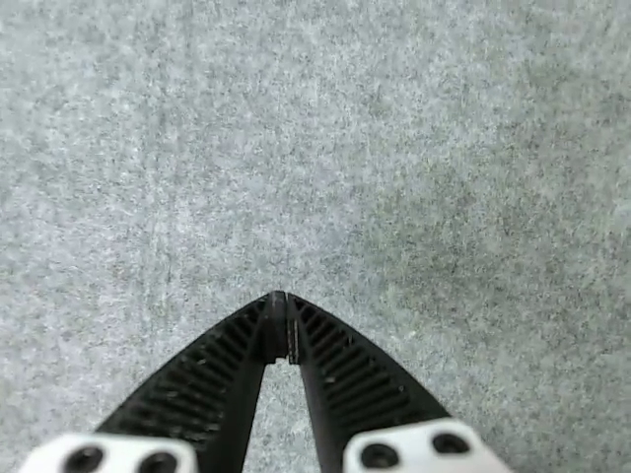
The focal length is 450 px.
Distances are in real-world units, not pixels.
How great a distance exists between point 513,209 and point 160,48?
0.541 ft

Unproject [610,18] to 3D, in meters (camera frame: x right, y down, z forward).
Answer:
(0.125, -0.087, 0.182)

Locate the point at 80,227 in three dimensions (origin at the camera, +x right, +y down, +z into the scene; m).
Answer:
(-0.099, -0.002, 0.200)

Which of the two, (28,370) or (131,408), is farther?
(28,370)

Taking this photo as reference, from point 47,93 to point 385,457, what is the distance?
20.8cm

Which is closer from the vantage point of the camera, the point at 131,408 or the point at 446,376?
the point at 131,408

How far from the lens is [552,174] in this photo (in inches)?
7.14

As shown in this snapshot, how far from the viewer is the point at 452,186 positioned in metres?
0.185

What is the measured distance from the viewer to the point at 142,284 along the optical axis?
7.73 inches

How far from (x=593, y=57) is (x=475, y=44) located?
0.154 ft

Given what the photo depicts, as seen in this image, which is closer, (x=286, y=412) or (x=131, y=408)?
(x=131, y=408)

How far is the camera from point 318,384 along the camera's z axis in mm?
94

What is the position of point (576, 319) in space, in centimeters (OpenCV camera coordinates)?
(10.8, 3.5, 17.8)

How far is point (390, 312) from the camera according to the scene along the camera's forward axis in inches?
7.31

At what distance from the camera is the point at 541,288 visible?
18.0 cm

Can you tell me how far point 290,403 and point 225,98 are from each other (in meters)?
0.133

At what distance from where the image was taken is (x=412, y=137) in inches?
7.37

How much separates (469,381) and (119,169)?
0.173m

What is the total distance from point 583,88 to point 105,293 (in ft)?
0.715

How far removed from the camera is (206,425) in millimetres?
82

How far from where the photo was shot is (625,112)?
0.180 meters
